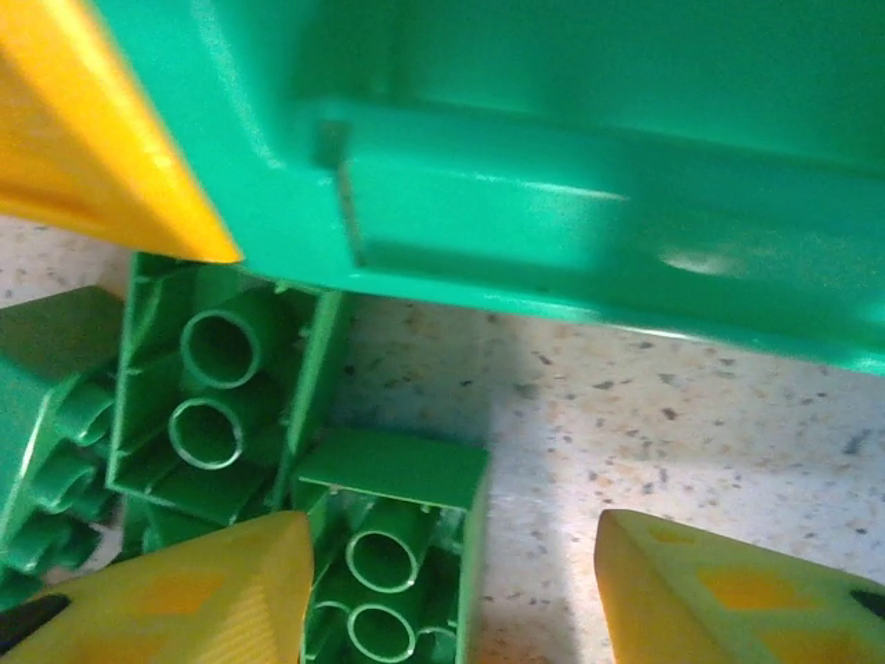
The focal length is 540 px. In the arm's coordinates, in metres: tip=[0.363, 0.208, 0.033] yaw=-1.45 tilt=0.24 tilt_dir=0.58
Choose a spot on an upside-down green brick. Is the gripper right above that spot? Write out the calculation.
Upside-down green brick: pixel (394, 554)
Spot straight below the gripper: (455, 524)
Error right in the picture ≈ -0.011 m
Error up in the picture ≈ -0.008 m
Picture right, in the arm's axes = (cos(yaw), sin(yaw)) = (cos(-1.45), sin(-1.45)) = (0.121, -0.993)
Picture up, in the arm's axes = (-sin(yaw), cos(yaw)) = (0.993, 0.121)
Move = error right × picture right + error up × picture up = -0.011 × (0.121, -0.993) + (-0.008) × (0.993, 0.121) = (-0.009, 0.010) m
Goal = tip + move = (0.363, 0.208) + (-0.009, 0.010) = (0.354, 0.218) m
Length of the move = √((-0.009)² + 0.010²) = 0.013 m
Lined up (within 0.02 m)? 0.013 < 0.02, so yes
